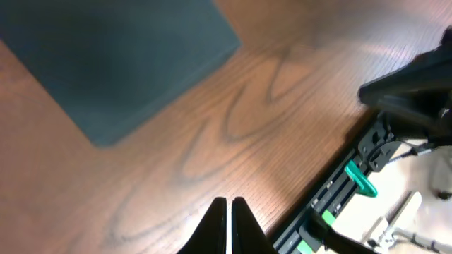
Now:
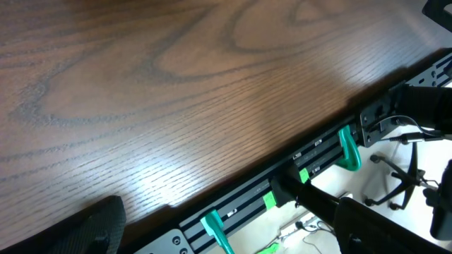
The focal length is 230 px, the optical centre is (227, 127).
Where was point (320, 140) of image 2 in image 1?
[330, 182]
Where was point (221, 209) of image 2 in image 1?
out of view
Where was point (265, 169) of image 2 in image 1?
[290, 223]
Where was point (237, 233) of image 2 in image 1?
out of view
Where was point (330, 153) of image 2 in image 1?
[345, 189]
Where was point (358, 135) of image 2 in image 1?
[365, 164]
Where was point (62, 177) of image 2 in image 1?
out of view
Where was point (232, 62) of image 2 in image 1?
[235, 150]
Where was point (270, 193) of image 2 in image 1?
[303, 242]
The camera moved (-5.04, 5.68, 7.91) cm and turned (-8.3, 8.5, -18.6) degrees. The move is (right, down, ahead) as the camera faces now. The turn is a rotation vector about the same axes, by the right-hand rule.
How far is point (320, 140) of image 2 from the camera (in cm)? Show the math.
In image 1: (330, 182)
Lens distortion: small
Without the rotation = (330, 182) rotated by (8.3, -8.5, 18.6) degrees = (274, 169)
Disparity in x = 274 - 320 = -46 px
Pixels from centre = 274 - 227 = 47 px
Depth = (focal length * move right - pixels from centre * move ahead) / disparity = (230 * (-5.04) - 47 * 7.91) / (-46) = (-1159.2 - 371.77) / (-46) = -1530.97 / (-46) = 33.3 cm
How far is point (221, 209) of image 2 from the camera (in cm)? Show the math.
In image 1: out of view, so can't triangulate
Depth ≈ 28.8 cm
